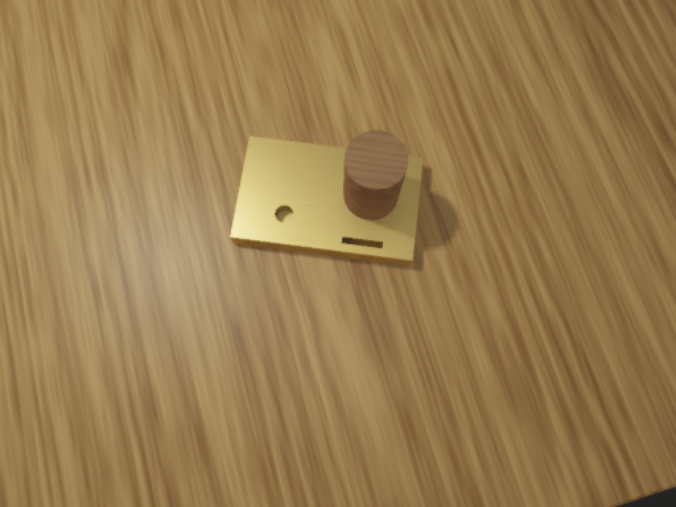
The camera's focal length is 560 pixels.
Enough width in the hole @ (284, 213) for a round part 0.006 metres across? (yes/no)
yes

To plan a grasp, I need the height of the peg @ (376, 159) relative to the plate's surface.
around 0.057 metres

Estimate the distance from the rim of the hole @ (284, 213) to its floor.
around 0.012 metres

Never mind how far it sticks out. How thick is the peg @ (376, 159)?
around 0.038 metres

